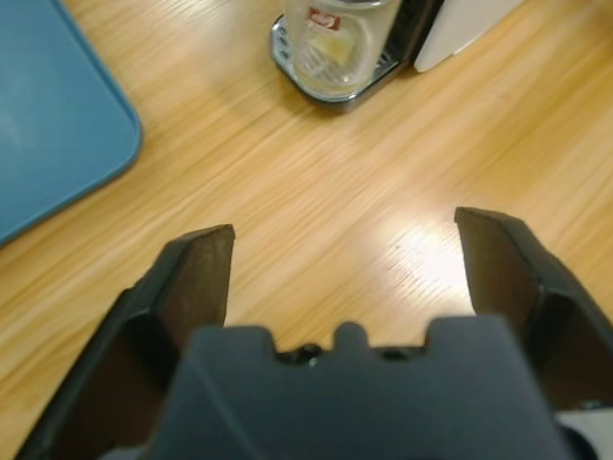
### Can you tell me whether the blue tray located at <26, 124> or point <88, 374> is closer to the camera?
Of the two, the blue tray located at <26, 124> and point <88, 374>, the one nearest the camera is point <88, 374>.

### Can you tell me whether point <41, 459> or point <257, 56> is closer to the camera?
Of the two, point <41, 459> and point <257, 56>, the one nearest the camera is point <41, 459>.

### Can you tell me whether point <577, 51> or point <199, 424> is closer to the camera?
Of the two, point <577, 51> and point <199, 424>, the one nearest the camera is point <199, 424>.

### How far back from the lens is point <328, 103>? In cm, please.
The camera sees point <328, 103> at a depth of 27.0 centimetres.

